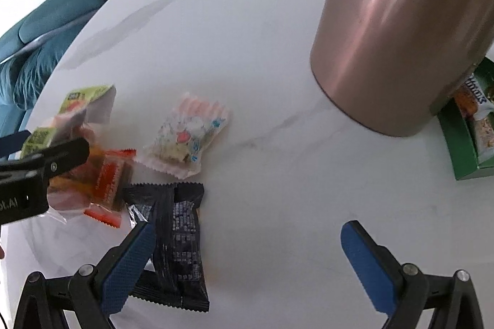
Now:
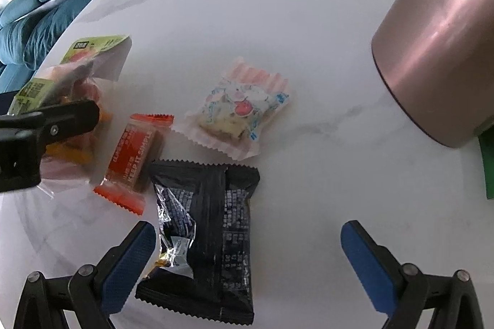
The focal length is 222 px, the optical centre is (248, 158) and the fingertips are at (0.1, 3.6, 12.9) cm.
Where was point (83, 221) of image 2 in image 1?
[77, 238]
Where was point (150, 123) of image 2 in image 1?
[119, 156]
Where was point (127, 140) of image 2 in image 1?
[104, 171]
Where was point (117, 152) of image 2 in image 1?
[98, 182]
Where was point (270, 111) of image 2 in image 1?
[209, 135]
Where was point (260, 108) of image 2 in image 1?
[197, 135]
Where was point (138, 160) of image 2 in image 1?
[112, 186]
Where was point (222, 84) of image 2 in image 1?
[168, 119]
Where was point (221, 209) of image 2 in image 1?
[170, 217]
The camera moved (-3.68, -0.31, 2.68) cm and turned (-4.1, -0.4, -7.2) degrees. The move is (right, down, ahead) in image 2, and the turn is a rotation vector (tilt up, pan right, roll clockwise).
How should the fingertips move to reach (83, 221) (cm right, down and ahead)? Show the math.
Same point in image 1: (77, 238)
Lens distortion: too large to triangulate
Depth by eye ≈ 11.3 cm
Right of the camera ≈ -11.1 cm
Down from the camera ≈ 4.3 cm
Offset = (right, down, depth) - fingertips = (-11.1, 4.3, 11.3) - (0.1, 3.6, 12.9) = (-11.2, 0.7, -1.6) cm
Between the fingers? no
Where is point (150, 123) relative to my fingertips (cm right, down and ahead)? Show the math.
Same point in image 1: (119, 156)
Lens distortion: too large to triangulate
Depth by eye ≈ 12.2 cm
Right of the camera ≈ -5.9 cm
Down from the camera ≈ -2.1 cm
Offset = (right, down, depth) - fingertips = (-5.9, -2.1, 12.2) - (0.1, 3.6, 12.9) = (-6.0, -5.7, -0.7) cm
Between the fingers? no
